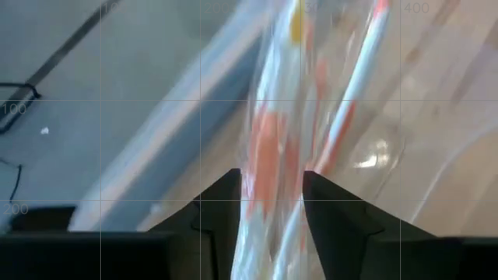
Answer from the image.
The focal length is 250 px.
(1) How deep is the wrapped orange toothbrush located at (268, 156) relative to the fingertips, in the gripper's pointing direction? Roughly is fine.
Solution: 3 centimetres.
